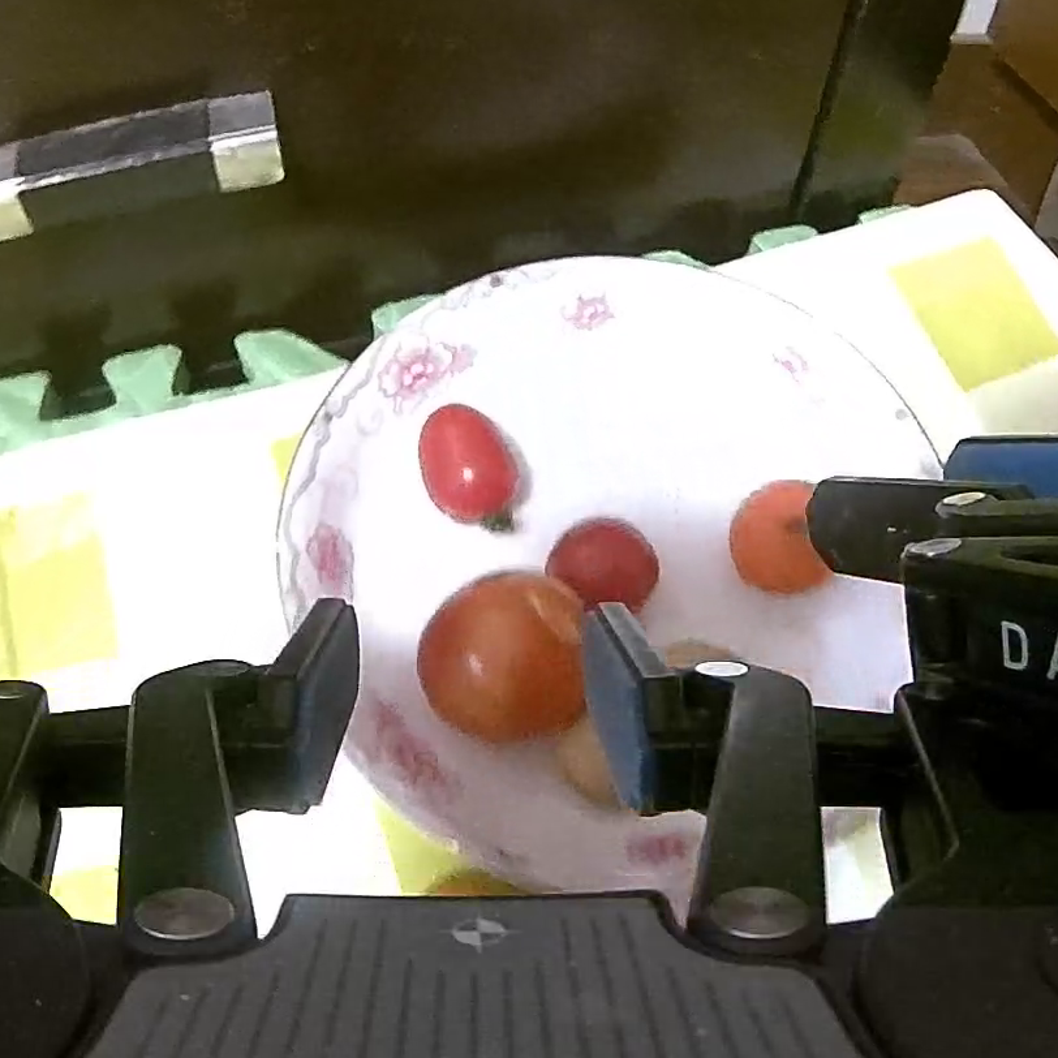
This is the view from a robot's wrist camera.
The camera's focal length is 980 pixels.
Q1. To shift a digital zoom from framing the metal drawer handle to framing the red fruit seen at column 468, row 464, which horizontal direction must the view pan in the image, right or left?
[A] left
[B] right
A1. B

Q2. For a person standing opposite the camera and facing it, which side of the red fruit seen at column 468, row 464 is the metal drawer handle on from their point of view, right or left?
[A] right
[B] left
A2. A

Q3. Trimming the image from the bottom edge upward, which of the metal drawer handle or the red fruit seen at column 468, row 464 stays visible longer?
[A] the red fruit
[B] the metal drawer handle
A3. B

